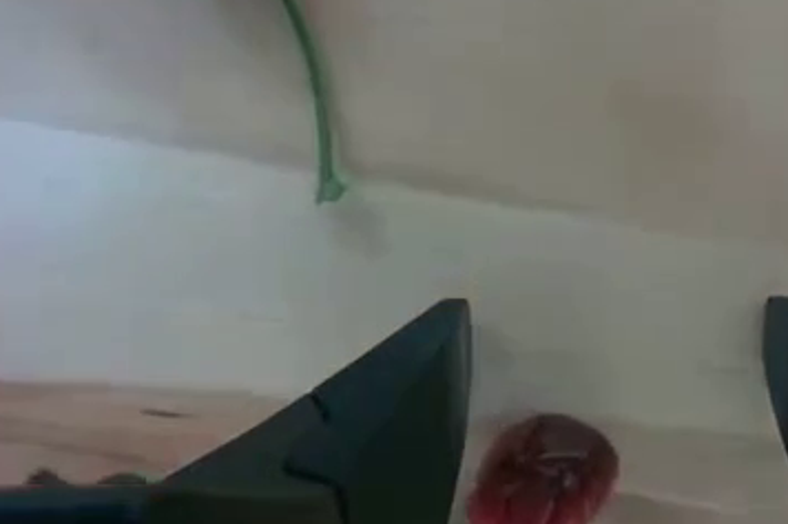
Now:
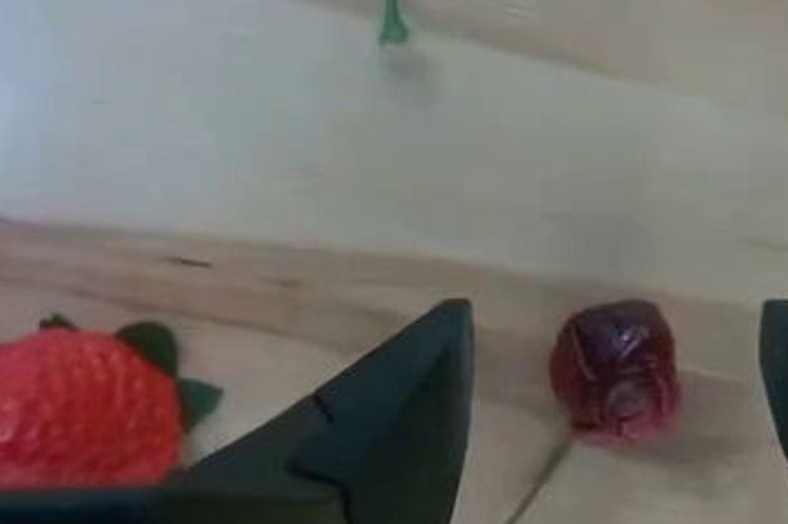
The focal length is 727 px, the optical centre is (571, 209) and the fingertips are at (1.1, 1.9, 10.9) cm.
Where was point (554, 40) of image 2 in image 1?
[495, 181]
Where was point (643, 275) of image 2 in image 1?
[593, 404]
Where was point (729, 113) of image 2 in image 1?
[678, 237]
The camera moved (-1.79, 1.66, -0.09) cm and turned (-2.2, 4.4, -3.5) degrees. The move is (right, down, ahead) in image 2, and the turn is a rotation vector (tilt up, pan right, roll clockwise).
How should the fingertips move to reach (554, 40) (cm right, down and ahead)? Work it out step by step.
In image 1: (495, 181)
Lens distortion: small
Without the rotation = (495, 181) rotated by (2.2, -4.4, 3.5) degrees = (441, 146)
Parallax in x = 441 - 554 = -113 px
Pixels from centre = 441 - 571 = -130 px
Depth = (focal length * move right - pixels from centre * move ahead) / parallax = (727 * (-1.79) - (-130) * (-0.09)) / (-113) = (-1301.33 - 11.7) / (-113) = -1313.03 / (-113) = 11.6 cm
Right of the camera = (x - centre x) * depth / focal length = (554 - 571) * 11.6 / 727 = -0.3 cm
Down from the camera = (y - centre y) * depth / focal length = (40 - 209) * 11.6 / 727 = -2.7 cm
Offset = (right, down, depth) - fingertips = (-0.3, -2.7, 11.6) - (1.1, 1.9, 10.9) = (-1.4, -4.6, 0.7) cm
Between the fingers? no
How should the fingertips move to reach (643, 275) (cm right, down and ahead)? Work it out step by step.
In image 1: (593, 404)
Lens distortion: small
Without the rotation = (593, 404) rotated by (2.2, -4.4, 3.5) degrees = (526, 374)
Parallax in x = 526 - 643 = -117 px
Pixels from centre = 526 - 571 = -45 px
Depth = (focal length * move right - pixels from centre * move ahead) / parallax = (727 * (-1.79) - (-45) * (-0.09)) / (-117) = (-1301.33 - 4.05) / (-117) = -1305.38 / (-117) = 11.2 cm
Right of the camera = (x - centre x) * depth / focal length = (643 - 571) * 11.2 / 727 = 1.1 cm
Down from the camera = (y - centre y) * depth / focal length = (275 - 209) * 11.2 / 727 = 1.0 cm
Offset = (right, down, depth) - fingertips = (1.1, 1.0, 11.2) - (1.1, 1.9, 10.9) = (0.0, -0.9, 0.3) cm
Between the fingers? yes
